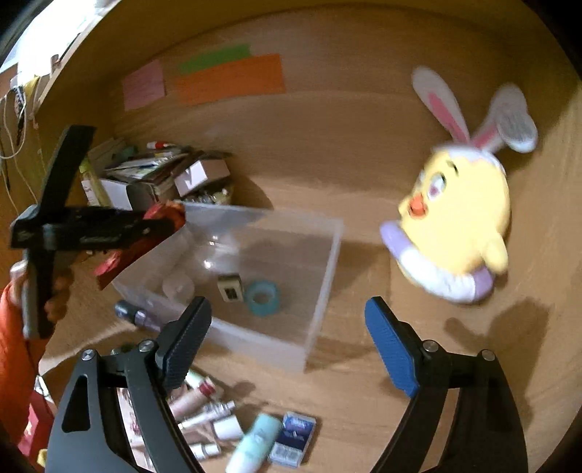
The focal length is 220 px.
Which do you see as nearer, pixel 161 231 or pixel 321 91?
pixel 161 231

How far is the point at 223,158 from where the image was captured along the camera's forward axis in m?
0.38

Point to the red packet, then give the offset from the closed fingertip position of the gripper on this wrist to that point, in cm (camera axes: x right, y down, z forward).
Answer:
(127,254), offset (-14.9, -2.4, 4.1)

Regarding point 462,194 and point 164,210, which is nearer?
point 462,194

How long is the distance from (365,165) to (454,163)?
0.15m

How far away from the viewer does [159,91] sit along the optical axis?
1.043ft

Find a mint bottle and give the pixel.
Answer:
(254, 440)

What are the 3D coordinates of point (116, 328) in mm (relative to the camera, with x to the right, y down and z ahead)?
(-241, 122, 234)

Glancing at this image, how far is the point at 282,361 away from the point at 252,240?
0.18 m

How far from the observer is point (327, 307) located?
25.3 cm

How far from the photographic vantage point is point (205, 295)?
277 millimetres

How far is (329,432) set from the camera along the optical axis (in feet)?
0.47

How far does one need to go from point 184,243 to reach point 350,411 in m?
0.33

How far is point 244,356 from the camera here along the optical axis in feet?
0.70

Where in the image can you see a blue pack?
(293,437)

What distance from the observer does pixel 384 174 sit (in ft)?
1.02

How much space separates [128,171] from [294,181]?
30.3cm

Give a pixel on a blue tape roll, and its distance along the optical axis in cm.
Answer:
(262, 297), 25.9 cm

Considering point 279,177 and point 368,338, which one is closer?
point 368,338

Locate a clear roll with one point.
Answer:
(178, 287)

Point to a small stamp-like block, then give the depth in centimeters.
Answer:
(230, 287), 24.5 centimeters

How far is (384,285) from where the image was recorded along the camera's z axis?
0.879 ft

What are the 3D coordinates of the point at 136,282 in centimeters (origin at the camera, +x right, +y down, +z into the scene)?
(-20.8, 5.6, 25.9)
